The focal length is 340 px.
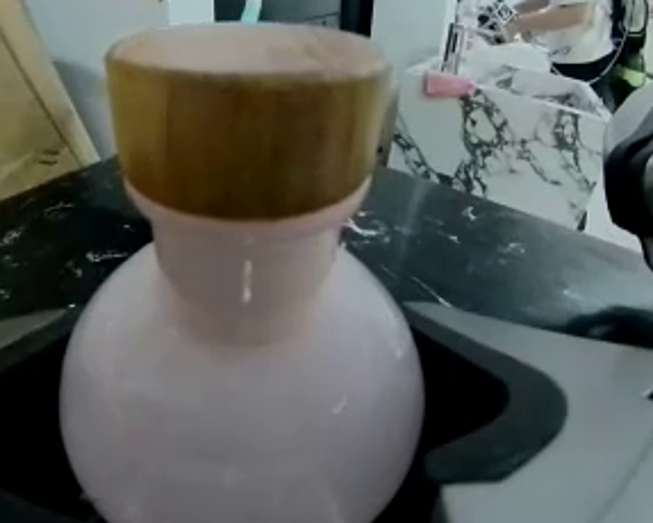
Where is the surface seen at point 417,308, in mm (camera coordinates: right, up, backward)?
(28, -15, -112)

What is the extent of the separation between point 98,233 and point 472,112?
745mm

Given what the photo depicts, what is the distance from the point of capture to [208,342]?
0.072m

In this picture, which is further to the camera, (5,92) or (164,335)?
(5,92)

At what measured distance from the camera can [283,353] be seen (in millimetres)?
76

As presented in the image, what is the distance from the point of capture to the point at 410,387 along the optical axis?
0.302 ft

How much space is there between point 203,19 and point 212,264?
0.535 m

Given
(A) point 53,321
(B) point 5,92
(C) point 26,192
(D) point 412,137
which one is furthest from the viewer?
(D) point 412,137

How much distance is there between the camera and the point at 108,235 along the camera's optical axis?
153 millimetres

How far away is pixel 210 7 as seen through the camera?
0.415m

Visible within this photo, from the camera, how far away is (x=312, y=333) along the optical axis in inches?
3.16

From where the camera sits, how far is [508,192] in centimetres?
75.6

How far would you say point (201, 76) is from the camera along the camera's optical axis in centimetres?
3.9

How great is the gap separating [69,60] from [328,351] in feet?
2.963

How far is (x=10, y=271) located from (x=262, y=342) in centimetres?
13.7

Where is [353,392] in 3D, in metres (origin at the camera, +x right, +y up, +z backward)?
(0.006, -0.029, -0.080)

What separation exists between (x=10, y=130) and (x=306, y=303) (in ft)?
0.628

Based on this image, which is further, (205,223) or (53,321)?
(53,321)

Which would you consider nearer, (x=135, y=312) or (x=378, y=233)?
(x=135, y=312)

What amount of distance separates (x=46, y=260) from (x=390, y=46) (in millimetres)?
1182

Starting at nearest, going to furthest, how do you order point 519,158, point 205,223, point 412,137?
point 205,223 < point 519,158 < point 412,137

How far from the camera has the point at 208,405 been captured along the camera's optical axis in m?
0.070

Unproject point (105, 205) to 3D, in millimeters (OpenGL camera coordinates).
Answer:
(-123, 25, -168)
